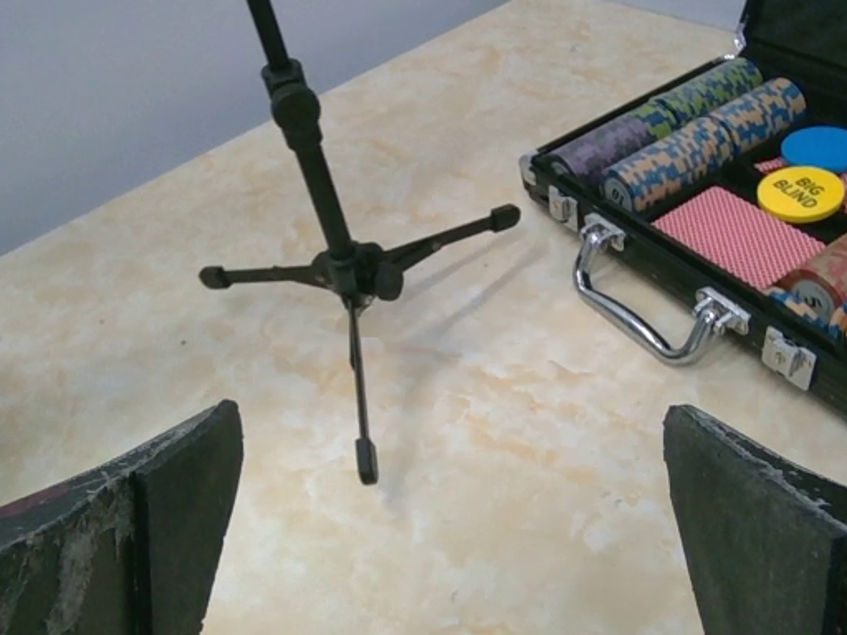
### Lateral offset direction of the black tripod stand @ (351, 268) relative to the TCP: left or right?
left

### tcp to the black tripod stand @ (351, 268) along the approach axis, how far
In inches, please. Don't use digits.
eight inches

